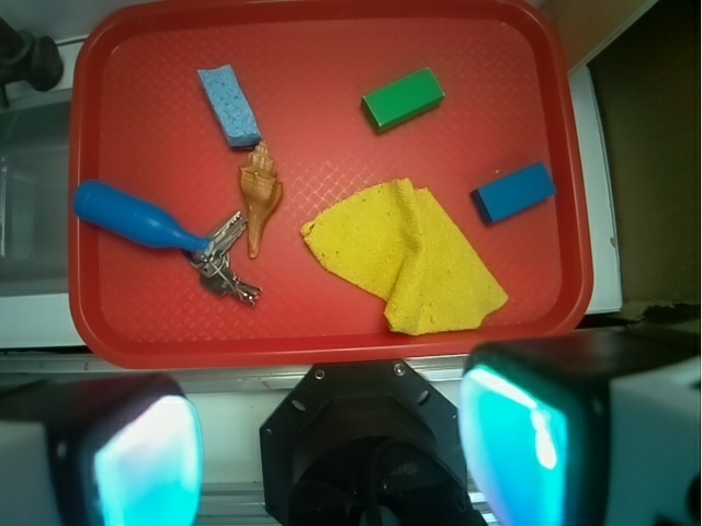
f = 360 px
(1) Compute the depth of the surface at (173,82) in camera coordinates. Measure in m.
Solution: 0.293 m
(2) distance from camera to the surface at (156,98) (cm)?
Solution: 29.2 cm
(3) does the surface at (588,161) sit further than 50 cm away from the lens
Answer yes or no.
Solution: no
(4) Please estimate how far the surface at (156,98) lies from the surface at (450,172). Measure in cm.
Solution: 25.2 cm
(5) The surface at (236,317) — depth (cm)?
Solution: 28.3 cm
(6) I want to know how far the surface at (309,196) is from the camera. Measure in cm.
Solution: 29.1 cm
